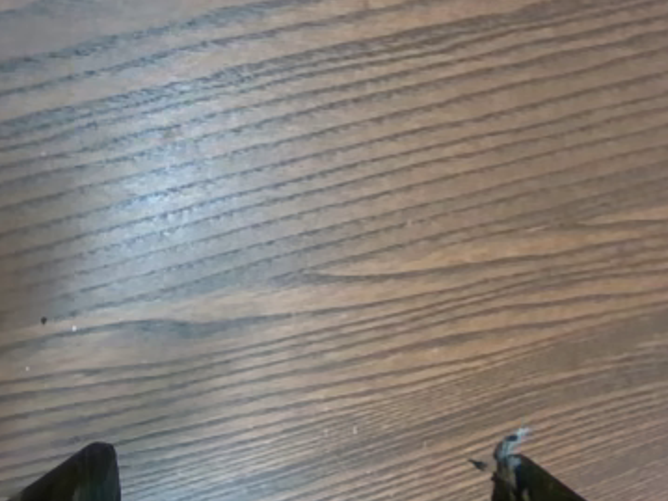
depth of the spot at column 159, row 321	21.3 centimetres.
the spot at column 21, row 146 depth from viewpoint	19.3 centimetres.
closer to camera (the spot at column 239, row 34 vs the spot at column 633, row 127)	The spot at column 239, row 34.
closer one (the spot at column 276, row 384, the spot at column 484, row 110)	The spot at column 276, row 384.
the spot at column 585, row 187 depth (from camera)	29.3 centimetres.
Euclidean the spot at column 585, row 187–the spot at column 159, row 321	20.7 centimetres.
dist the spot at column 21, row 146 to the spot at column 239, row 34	8.5 centimetres.
